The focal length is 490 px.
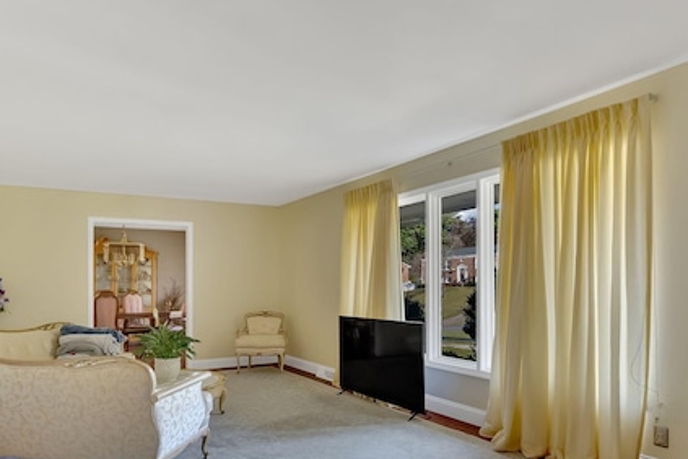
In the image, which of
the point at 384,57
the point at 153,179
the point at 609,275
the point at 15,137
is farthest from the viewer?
the point at 153,179

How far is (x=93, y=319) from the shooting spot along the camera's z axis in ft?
24.0

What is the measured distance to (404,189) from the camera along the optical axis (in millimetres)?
5505

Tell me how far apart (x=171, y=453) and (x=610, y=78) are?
3.73 meters

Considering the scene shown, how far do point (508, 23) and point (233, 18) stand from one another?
136cm

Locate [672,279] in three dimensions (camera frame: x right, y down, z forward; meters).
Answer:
(2.04, 0.32, 3.20)

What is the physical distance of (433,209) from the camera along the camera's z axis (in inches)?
204

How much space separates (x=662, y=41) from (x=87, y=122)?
3.92 meters

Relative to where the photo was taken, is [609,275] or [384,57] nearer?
[384,57]

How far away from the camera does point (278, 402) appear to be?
519cm

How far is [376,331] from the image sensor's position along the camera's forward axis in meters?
5.05

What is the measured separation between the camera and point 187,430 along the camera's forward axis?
3233 mm

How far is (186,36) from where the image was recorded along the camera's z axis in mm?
2605

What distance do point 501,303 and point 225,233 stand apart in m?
4.81

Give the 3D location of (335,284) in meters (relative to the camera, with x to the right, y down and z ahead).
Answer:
(-0.12, 0.75, 6.56)

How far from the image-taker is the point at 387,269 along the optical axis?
5.41 meters

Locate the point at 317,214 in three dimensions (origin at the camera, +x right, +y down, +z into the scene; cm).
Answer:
(-39, -20, 709)

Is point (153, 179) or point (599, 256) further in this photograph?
point (153, 179)

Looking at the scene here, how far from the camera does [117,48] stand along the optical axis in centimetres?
270

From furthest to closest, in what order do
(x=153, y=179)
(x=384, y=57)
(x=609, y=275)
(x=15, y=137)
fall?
1. (x=153, y=179)
2. (x=15, y=137)
3. (x=609, y=275)
4. (x=384, y=57)

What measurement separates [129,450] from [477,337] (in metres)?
3.12

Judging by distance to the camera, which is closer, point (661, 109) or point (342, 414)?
point (661, 109)

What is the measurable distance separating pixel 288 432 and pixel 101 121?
119 inches
